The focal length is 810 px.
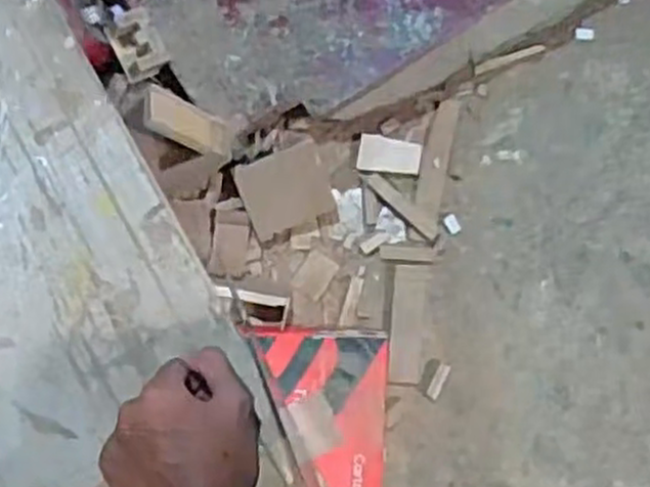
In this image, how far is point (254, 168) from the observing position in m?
1.231

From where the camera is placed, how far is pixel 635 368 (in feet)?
3.976

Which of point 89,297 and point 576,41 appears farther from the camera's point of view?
point 576,41

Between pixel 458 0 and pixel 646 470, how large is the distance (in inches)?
28.90

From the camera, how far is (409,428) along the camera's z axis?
48.61 inches

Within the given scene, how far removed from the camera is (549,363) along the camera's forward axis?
4.026 feet

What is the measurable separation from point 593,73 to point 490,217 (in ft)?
0.885

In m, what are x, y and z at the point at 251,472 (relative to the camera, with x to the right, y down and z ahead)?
(-0.045, 0.139, 0.493)

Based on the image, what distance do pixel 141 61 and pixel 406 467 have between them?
72.3 cm

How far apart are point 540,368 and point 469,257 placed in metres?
0.198

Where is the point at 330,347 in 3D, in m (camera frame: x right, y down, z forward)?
(0.007, 0.155, 1.207)

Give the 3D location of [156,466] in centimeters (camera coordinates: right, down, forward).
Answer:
(-9.9, 13.1, 47.4)

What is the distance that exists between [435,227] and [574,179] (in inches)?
8.85

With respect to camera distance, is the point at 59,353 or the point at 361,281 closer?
the point at 59,353

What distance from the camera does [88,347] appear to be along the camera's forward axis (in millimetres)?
573

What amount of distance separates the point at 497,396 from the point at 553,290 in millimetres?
181

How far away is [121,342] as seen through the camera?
0.572m

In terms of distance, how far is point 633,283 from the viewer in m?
1.223

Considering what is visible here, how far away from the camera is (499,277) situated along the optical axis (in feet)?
4.074

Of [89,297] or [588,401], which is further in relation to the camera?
[588,401]

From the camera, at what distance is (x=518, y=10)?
3.779 feet
